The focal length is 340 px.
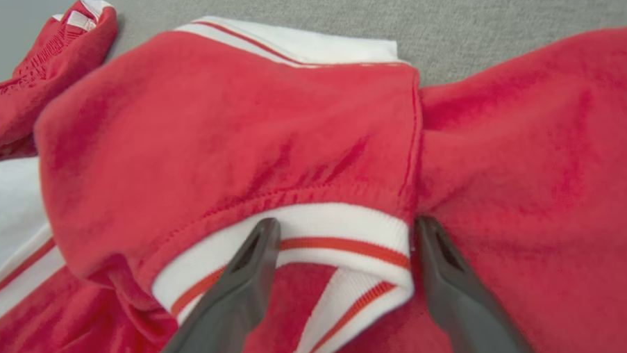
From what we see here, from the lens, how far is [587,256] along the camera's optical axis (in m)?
0.091

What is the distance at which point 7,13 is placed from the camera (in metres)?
0.809

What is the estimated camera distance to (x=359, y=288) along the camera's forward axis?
102mm

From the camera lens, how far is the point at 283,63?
0.494 feet

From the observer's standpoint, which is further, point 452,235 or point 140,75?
point 140,75

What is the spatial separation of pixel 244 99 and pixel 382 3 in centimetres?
9.7

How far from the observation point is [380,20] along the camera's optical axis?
0.174 m

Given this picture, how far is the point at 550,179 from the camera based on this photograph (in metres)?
0.092

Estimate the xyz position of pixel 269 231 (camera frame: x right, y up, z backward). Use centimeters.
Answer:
(-1.2, -1.6, -9.6)

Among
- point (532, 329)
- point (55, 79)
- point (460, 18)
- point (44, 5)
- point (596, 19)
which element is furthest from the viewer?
point (44, 5)

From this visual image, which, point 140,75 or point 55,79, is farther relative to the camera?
point 55,79

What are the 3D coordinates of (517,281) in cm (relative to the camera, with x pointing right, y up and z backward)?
(6.1, -3.1, -9.7)

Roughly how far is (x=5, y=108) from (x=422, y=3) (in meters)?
0.350

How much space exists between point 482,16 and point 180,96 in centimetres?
13.1

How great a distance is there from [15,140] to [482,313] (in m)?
0.392

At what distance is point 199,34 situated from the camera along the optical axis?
15.5 cm

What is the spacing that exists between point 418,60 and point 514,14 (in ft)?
0.140

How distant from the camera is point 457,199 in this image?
0.106m

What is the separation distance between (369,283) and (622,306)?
0.229 feet

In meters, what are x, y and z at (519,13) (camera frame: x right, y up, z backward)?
(0.086, 0.068, -0.141)

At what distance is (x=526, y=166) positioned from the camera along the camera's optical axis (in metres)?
0.093

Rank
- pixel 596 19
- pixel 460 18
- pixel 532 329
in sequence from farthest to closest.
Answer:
pixel 460 18, pixel 596 19, pixel 532 329
